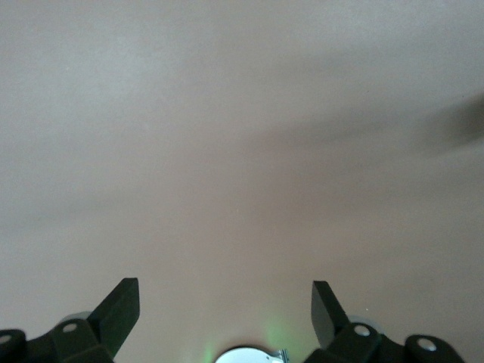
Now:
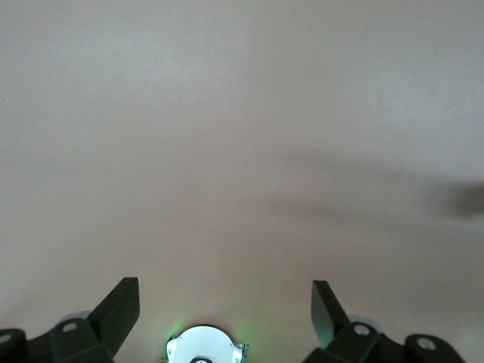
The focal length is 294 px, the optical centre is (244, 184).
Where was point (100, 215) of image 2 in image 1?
[81, 288]
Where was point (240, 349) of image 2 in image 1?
[280, 355]
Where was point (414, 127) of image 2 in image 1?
[379, 61]
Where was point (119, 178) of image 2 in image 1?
[79, 247]
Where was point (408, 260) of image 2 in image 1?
[427, 210]
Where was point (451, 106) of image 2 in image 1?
[418, 15]
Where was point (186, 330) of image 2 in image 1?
[220, 357]
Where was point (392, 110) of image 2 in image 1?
[345, 52]
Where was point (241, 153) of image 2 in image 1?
[192, 173]
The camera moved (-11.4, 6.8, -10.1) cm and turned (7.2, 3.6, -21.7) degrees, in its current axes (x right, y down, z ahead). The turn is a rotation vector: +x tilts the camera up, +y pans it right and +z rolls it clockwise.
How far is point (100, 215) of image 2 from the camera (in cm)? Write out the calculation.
In image 1: (81, 288)
Lens distortion: small
Without the rotation = (81, 288) rotated by (-7.2, -3.6, 21.7) degrees = (12, 257)
Disparity in x = 12 − 100 = -88 px
Pixels from centre = 12 − 244 = -232 px
Depth = (focal length × move right − pixels from centre × move ahead) / disparity = (294 × (-11.4) − (-232) × (-10.1)) / (-88) = (-3351.6 − 2343.2) / (-88) = -5694.8 / (-88) = 64.7 cm
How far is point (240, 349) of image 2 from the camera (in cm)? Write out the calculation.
In image 1: (280, 355)
Lens distortion: small
Without the rotation = (280, 355) rotated by (-7.2, -3.6, 21.7) degrees = (185, 406)
Disparity in y = 406 − 349 = 57 px
Pixels from centre = 406 − 184 = 222 px
Depth = (focal length × move down − pixels from centre × move ahead) / disparity = (294 × 6.8 − 222 × (-10.1)) / 57 = (1999.2 − (-2242.2)) / 57 = 4241.4 / 57 = 74.4 cm
